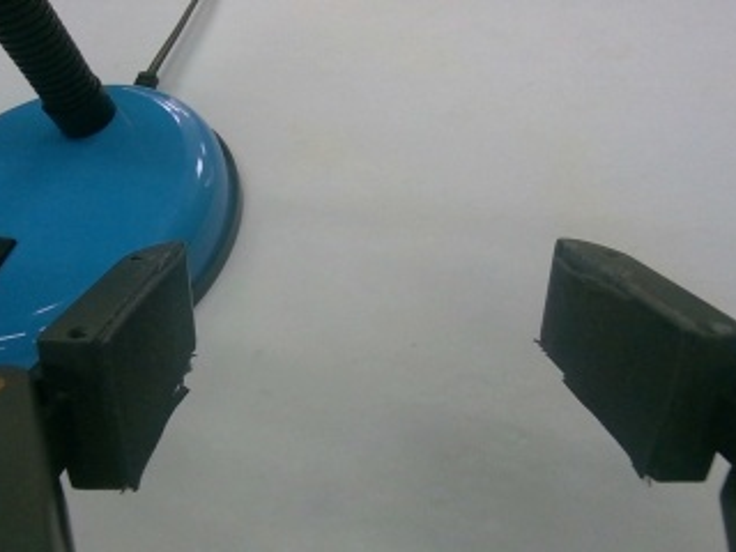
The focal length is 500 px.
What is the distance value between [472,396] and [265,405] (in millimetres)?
61

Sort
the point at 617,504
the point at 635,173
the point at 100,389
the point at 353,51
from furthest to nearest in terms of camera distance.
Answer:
the point at 353,51 > the point at 635,173 > the point at 617,504 > the point at 100,389

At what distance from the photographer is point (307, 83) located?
239mm

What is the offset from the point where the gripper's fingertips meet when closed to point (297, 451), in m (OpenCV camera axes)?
(-0.021, 0.044, 0.029)

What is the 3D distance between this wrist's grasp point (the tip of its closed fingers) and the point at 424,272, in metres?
0.064

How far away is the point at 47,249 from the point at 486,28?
0.729 feet

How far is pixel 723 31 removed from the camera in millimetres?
237

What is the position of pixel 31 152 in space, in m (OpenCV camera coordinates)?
(-0.133, -0.049, 0.187)

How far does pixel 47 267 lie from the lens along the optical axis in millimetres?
155

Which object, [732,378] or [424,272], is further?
[424,272]

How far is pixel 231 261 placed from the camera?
182 mm

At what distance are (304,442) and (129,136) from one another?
0.134 metres

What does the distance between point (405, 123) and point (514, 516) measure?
0.156 m

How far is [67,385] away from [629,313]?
8.4cm

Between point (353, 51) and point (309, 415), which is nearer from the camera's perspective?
point (309, 415)

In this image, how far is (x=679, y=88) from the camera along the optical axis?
21.7cm

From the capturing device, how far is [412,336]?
0.160 meters

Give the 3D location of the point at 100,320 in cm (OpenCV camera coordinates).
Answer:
(-3.8, 0.6, 6.9)

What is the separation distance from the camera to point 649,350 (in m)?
0.078

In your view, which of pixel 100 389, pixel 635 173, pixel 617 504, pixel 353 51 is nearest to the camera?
pixel 100 389

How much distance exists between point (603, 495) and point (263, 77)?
223 millimetres

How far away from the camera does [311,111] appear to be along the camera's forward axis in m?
0.227

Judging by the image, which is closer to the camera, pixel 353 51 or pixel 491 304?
pixel 491 304

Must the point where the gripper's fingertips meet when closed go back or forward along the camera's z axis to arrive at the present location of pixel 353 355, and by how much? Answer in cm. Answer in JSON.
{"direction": "forward", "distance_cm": 4.5}

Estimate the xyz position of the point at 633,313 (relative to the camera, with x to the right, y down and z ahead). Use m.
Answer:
(0.041, 0.006, 0.081)

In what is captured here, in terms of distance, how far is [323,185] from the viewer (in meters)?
0.200

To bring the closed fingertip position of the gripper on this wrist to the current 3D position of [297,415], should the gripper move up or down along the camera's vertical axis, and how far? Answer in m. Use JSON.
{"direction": "down", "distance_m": 0.035}
